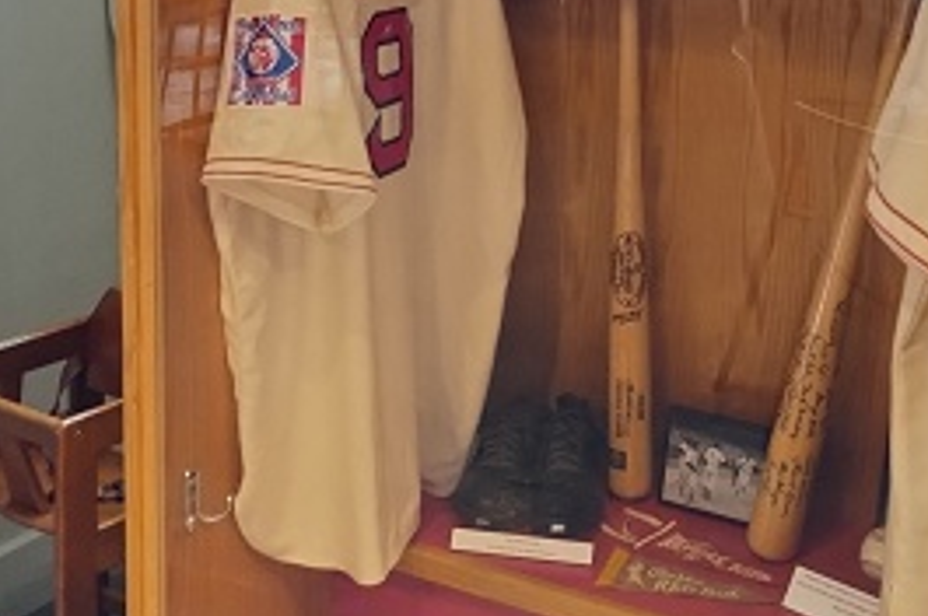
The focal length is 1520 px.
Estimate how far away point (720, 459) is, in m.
2.00
